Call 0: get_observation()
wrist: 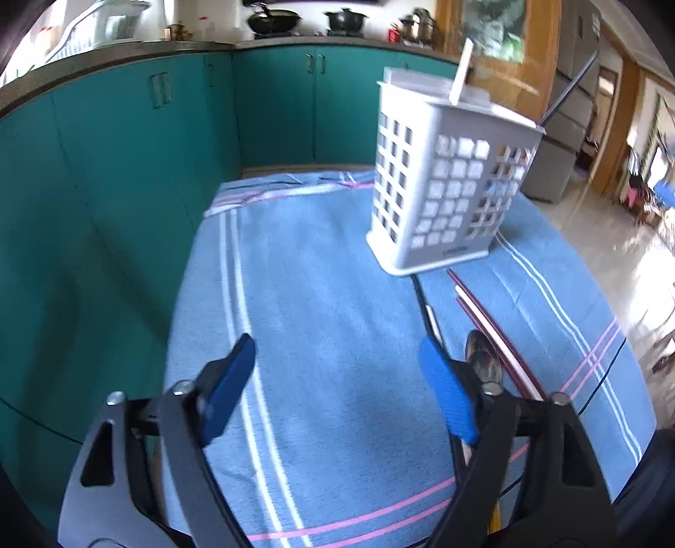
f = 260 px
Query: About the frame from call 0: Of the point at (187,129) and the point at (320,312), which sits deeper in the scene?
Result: point at (187,129)
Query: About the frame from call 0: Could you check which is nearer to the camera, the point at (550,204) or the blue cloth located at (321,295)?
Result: blue cloth located at (321,295)
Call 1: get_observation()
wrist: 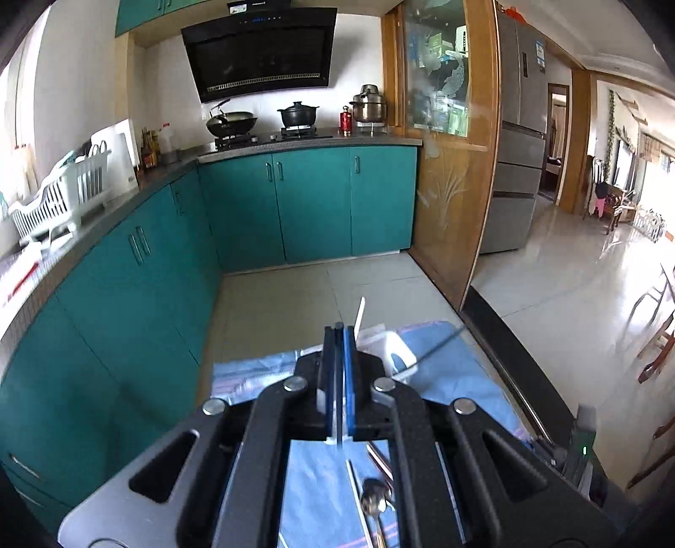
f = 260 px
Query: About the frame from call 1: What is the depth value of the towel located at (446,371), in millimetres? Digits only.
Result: 451
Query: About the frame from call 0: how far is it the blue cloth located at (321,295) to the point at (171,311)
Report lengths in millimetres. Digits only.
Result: 636
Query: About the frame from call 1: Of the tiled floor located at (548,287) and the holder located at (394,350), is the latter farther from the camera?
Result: no
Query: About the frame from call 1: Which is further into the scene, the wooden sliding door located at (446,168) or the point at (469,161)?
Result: wooden sliding door located at (446,168)
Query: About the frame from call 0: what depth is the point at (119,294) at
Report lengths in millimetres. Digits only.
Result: 403
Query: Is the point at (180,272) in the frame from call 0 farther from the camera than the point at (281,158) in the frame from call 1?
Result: no
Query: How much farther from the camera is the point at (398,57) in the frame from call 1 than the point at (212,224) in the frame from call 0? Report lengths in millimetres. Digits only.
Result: 1042
